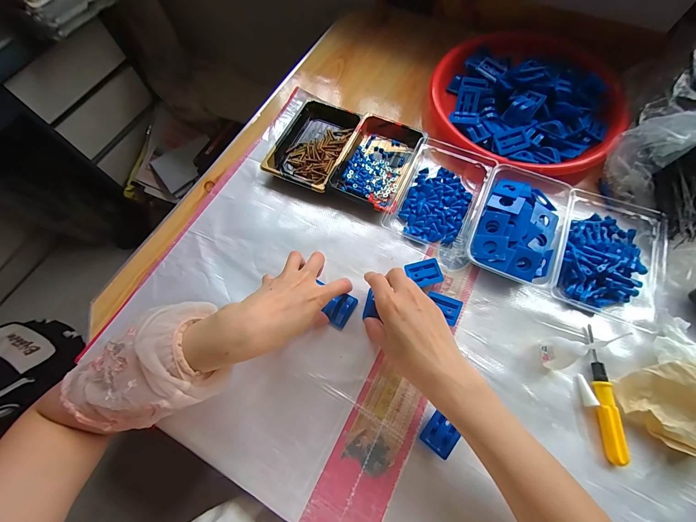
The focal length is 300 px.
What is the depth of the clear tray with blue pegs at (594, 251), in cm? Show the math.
Opposite edges: (626, 202), (603, 316)
Actual size across the view ≈ 15.2 cm
Size in the image = √((626 - 603)² + (316 - 202)²) = 116 px
Distance from the camera = focal length · actual size / size in the image = 300 · 15.2 / 116 = 39.3 cm
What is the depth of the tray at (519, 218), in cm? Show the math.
Opposite edges: (533, 173), (503, 276)
Actual size across the view ≈ 14.5 cm
Size in the image = √((533 - 503)² + (276 - 173)²) = 107 px
Distance from the camera = focal length · actual size / size in the image = 300 · 14.5 / 107 = 40.7 cm
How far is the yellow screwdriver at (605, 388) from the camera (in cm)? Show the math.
Opposite edges: (587, 326), (619, 466)
Actual size across the view ≈ 16.2 cm
Size in the image = √((619 - 587)² + (466 - 326)²) = 144 px
Distance from the camera = focal length · actual size / size in the image = 300 · 16.2 / 144 = 33.8 cm
